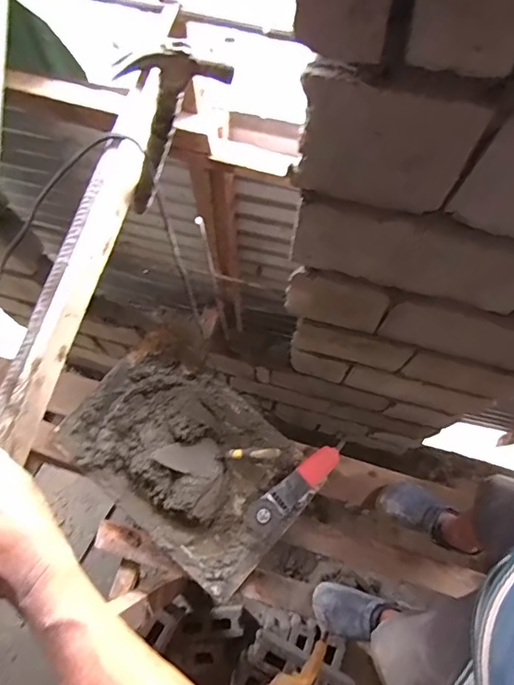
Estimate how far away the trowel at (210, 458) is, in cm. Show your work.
Endpoints: (150, 455), (280, 455)
Physical size ~ 33.2 cm
Size in pixels = 280 - 150 = 130 px
Focal length ~ 470 px
Depth = focal length * physical size / size in pixels = 470 * 33.2 / 130 = 120.0 cm
